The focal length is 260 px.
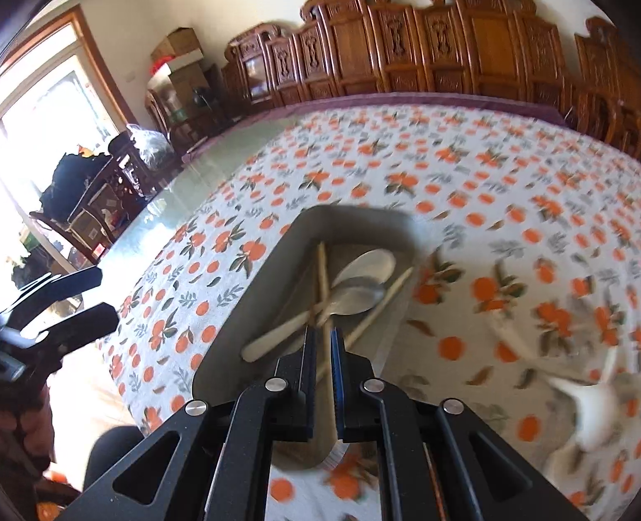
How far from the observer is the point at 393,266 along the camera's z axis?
0.716 feet

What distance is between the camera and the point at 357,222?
9.53 inches

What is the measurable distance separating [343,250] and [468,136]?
13.33 inches

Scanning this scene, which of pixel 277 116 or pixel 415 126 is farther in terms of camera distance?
pixel 277 116

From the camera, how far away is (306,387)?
7.8 cm

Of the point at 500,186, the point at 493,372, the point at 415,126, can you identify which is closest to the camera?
the point at 493,372

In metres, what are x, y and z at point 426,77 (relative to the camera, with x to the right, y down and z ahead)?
(0.489, -0.863, 0.893)

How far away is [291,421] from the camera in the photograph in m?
0.065

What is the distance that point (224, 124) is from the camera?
157.4 cm

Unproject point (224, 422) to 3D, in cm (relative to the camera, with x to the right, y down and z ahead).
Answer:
(-3.1, 5.1, 6.5)

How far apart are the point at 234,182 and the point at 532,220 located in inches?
20.60

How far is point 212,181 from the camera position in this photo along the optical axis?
555 mm

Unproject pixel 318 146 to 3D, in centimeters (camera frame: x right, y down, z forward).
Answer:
(-0.4, -23.2, 48.5)

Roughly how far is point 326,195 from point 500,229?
9.17 inches

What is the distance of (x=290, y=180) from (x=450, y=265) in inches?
11.72

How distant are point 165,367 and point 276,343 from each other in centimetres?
15.9

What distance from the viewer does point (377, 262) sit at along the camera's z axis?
0.222 metres

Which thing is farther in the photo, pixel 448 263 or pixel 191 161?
pixel 191 161

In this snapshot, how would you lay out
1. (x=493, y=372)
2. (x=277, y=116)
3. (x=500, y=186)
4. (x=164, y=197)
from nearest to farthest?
1. (x=493, y=372)
2. (x=500, y=186)
3. (x=164, y=197)
4. (x=277, y=116)

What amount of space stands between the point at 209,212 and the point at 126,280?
227mm

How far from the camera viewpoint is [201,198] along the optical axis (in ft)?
1.670

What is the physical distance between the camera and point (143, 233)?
1.732 feet

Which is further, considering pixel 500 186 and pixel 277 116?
pixel 277 116
